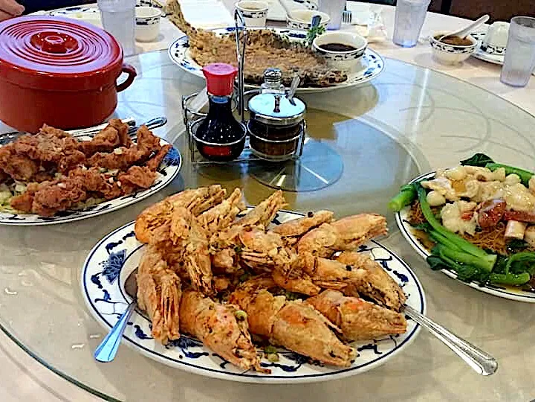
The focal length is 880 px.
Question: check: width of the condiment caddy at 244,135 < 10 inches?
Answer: Yep

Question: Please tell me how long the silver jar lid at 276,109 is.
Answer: 2.8 inches

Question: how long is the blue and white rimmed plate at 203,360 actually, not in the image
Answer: 12.3 inches

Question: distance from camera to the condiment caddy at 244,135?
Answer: 44.8 inches

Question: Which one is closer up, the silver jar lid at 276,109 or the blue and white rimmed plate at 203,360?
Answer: The blue and white rimmed plate

